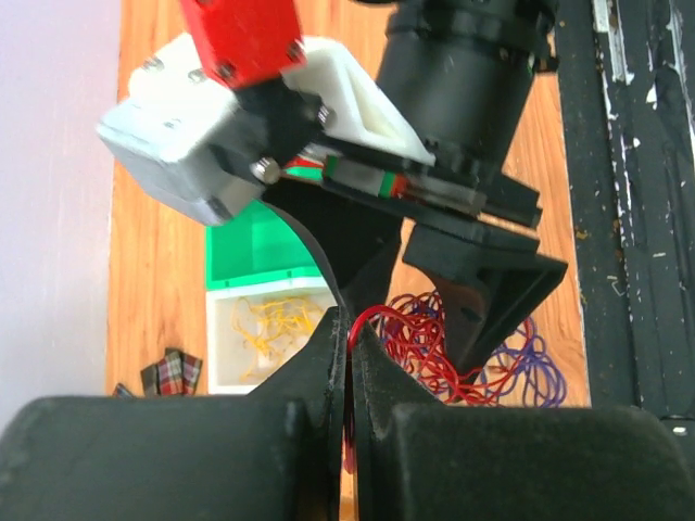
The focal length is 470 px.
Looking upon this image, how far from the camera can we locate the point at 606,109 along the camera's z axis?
0.44 m

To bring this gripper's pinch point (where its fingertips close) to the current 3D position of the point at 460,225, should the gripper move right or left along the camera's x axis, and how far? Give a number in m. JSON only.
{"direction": "right", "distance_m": 0.033}

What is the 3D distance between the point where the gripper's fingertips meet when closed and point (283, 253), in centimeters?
46.3

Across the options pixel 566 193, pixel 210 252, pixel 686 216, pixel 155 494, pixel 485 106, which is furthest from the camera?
pixel 210 252

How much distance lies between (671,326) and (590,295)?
0.07m

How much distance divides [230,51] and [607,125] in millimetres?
435

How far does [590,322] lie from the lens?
0.43m

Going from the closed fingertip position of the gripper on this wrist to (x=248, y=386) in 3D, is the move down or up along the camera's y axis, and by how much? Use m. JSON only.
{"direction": "down", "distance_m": 0.125}

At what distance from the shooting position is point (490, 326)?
0.639 feet

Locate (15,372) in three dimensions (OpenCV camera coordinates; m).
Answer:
(-0.461, 0.156, 0.646)

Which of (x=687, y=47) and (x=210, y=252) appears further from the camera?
(x=210, y=252)

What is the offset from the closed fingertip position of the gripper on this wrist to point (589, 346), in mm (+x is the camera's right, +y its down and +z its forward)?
(223, 60, 280)

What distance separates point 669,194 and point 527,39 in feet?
1.10

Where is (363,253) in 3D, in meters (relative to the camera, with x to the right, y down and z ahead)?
(0.007, -0.003, 0.218)

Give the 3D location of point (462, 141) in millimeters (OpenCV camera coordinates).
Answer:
(39, -40, 159)

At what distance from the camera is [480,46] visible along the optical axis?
0.15 m

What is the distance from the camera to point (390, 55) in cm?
17.0

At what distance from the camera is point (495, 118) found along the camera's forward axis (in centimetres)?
16.1

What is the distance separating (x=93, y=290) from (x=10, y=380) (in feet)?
0.57

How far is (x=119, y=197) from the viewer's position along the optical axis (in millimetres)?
788

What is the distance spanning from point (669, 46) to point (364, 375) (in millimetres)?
482

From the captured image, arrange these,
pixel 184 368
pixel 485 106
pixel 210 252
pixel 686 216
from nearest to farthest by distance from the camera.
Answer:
pixel 485 106
pixel 686 216
pixel 210 252
pixel 184 368

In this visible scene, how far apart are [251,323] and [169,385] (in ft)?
0.58

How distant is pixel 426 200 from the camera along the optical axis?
147 mm

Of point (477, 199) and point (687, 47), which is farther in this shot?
point (687, 47)

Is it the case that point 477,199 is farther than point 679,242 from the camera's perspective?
No

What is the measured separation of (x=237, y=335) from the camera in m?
0.57
